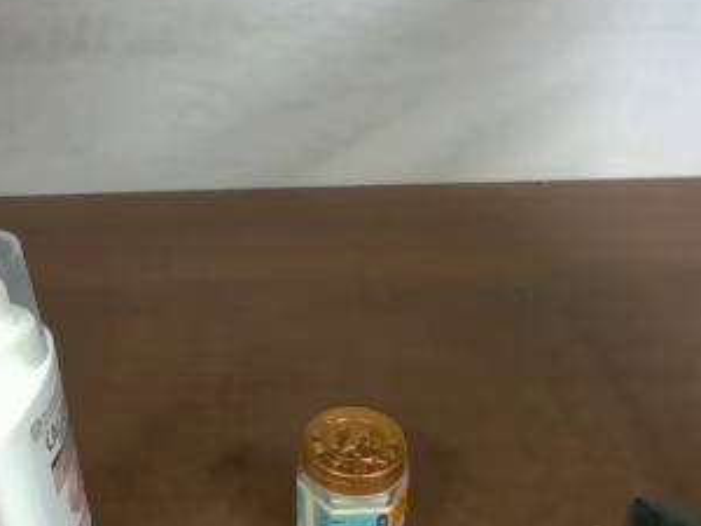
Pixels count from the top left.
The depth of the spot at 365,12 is 22 inches.
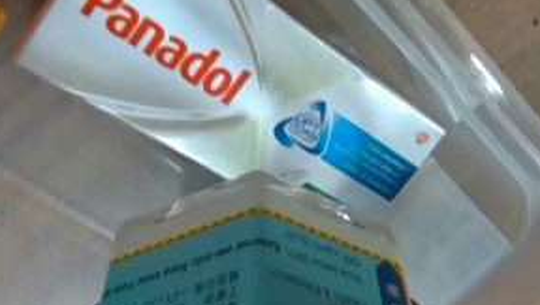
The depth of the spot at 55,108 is 8 inches.
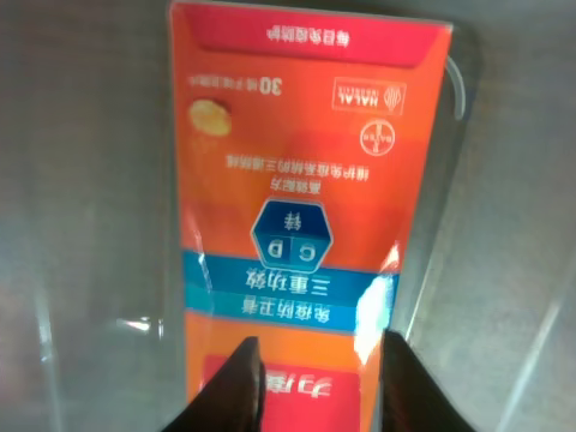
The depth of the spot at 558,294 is 6 inches.
